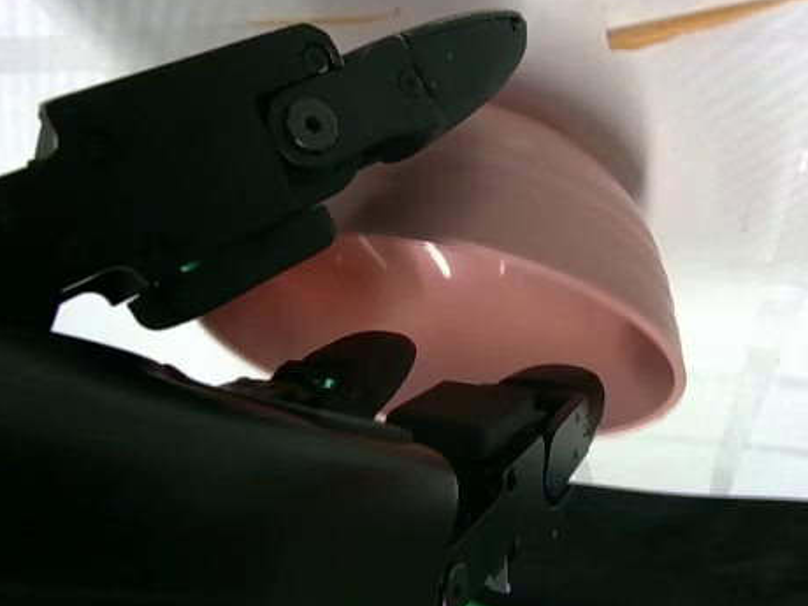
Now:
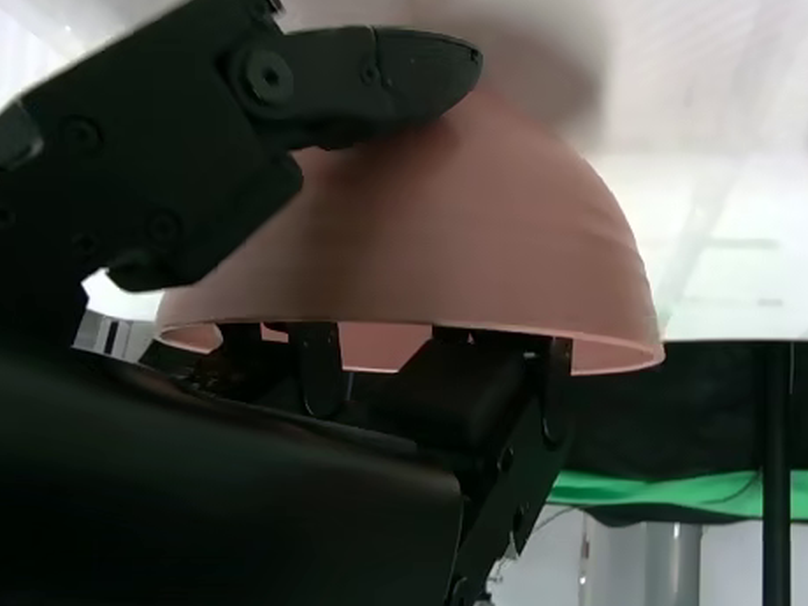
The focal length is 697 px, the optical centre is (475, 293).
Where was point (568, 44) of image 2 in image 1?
[628, 165]
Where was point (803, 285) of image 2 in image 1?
out of view
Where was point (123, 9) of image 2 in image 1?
hidden
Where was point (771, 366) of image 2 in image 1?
out of view
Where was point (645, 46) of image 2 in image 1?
[701, 169]
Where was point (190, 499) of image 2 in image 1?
on the gripper
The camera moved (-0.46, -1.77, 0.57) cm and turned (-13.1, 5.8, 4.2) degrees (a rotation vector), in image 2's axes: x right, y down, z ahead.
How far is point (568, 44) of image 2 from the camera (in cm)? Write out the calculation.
Match in image 1: (628, 165)
Lens distortion: small
With the camera's turn undone = (628, 165) rotated by (13.1, -5.8, -4.2) degrees = (547, -16)
Disparity in y = -16 - 44 = -60 px
Pixels from centre = -16 - 293 = -309 px
Depth = (focal length × move down - pixels from centre × move ahead) / disparity = (697 × (-1.77) - (-309) × 0.57) / (-60) = (-1233.69 - (-176.13)) / (-60) = -1057.56 / (-60) = 17.6 cm
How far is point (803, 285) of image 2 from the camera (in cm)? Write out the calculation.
Match in image 1: out of view, so can't triangulate
Depth by eye ≈ 35.7 cm
